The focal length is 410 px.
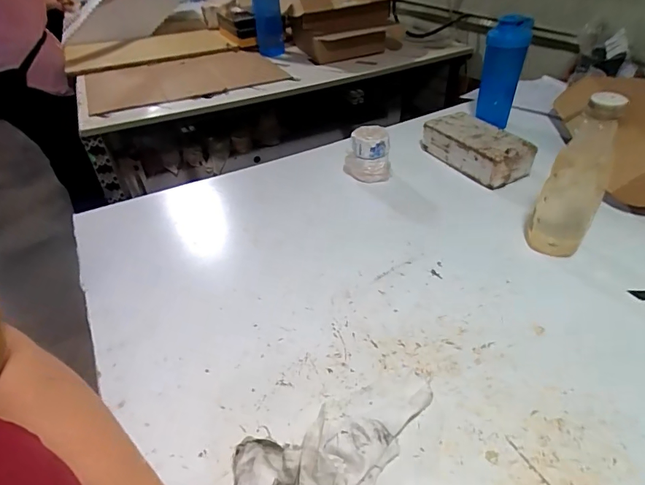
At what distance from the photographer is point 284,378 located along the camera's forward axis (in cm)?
46.5

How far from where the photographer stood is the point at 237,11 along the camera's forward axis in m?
2.168

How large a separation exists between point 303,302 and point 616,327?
0.391 m

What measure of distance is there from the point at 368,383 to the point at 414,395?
5.1cm

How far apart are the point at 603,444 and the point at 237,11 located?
2.381m

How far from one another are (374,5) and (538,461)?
1542 millimetres

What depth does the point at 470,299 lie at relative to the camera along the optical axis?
550 mm

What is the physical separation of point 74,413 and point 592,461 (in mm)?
447

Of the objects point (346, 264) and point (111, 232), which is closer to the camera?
point (346, 264)

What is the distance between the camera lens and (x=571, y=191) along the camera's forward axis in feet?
1.783

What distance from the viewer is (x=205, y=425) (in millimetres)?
424

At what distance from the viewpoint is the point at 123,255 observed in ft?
2.317

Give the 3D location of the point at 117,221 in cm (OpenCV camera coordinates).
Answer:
(-38.0, -3.9, 76.0)

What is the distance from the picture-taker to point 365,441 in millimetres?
383

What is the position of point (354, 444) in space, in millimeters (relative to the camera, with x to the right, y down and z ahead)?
(30, 189, 383)

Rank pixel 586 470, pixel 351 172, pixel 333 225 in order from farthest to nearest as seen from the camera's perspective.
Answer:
pixel 351 172 → pixel 333 225 → pixel 586 470

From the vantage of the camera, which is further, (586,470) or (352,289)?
(352,289)

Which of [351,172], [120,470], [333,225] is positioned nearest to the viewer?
[120,470]

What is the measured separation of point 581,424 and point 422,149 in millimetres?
625

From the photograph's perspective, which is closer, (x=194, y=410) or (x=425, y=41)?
(x=194, y=410)

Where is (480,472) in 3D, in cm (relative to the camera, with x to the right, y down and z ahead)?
(14.7, 21.4, 38.1)

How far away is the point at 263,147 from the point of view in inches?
74.13

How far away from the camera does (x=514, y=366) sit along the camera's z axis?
46.9 cm
